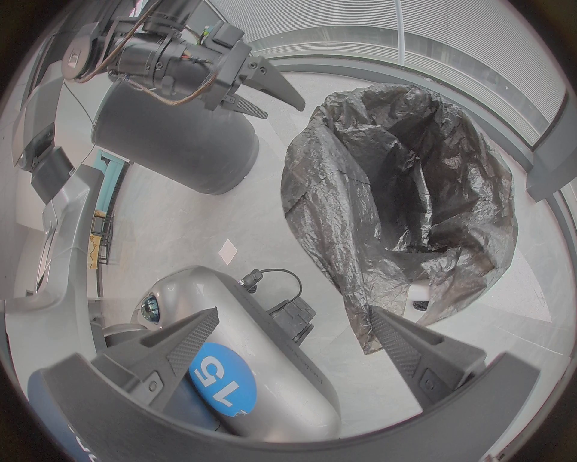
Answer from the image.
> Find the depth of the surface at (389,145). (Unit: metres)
0.195 metres.
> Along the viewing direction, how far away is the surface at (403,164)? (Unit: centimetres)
22.5 centimetres.
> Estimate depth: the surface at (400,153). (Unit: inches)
8.2 inches.
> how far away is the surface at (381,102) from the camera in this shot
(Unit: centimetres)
16.1 centimetres.
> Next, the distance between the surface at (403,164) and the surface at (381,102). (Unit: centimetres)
11.7 centimetres.
